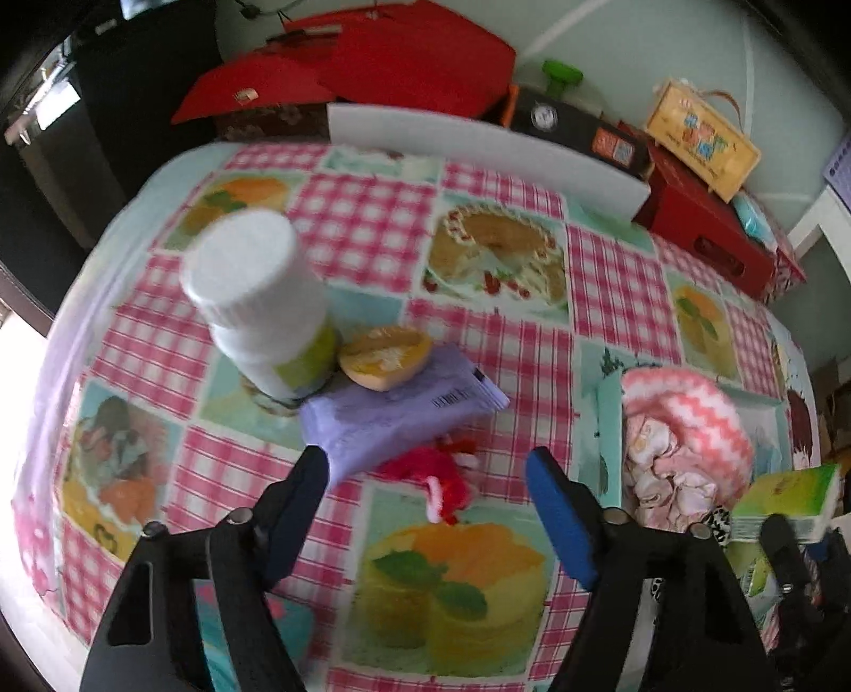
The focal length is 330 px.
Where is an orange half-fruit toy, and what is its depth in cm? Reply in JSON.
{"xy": [386, 357], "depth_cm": 17.4}
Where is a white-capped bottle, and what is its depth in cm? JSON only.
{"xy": [261, 304], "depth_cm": 10.6}
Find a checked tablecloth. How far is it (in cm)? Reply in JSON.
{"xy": [511, 346], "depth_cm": 21.8}
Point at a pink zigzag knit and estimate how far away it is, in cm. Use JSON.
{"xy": [697, 415], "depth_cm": 15.0}
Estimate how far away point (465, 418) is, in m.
0.16
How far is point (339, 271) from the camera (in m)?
0.23
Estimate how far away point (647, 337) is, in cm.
23.5
